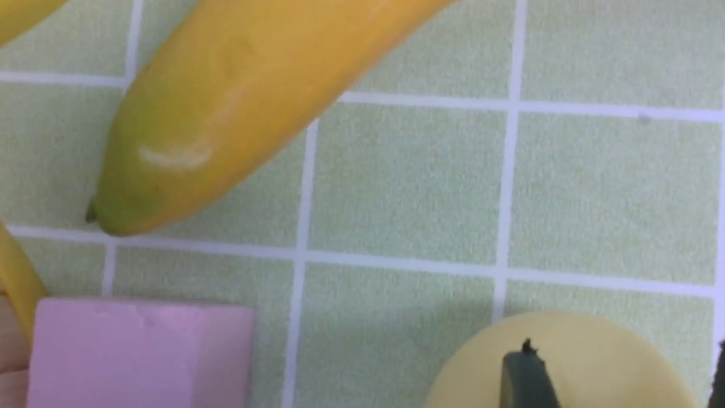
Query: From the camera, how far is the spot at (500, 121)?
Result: Roughly 16.0 cm.
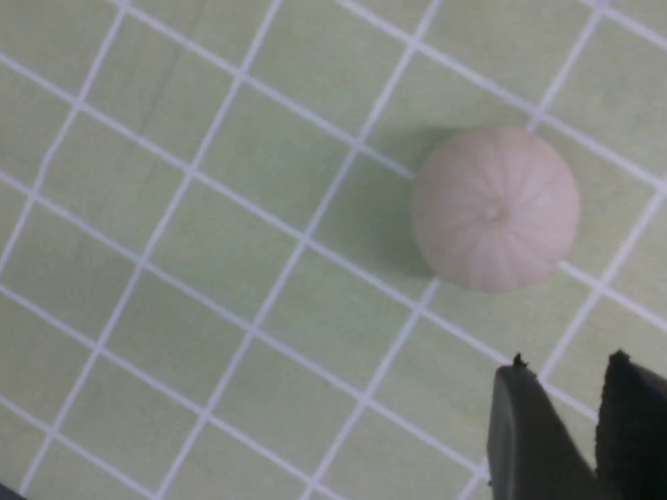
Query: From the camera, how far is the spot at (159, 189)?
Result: Roughly 23.6 cm.
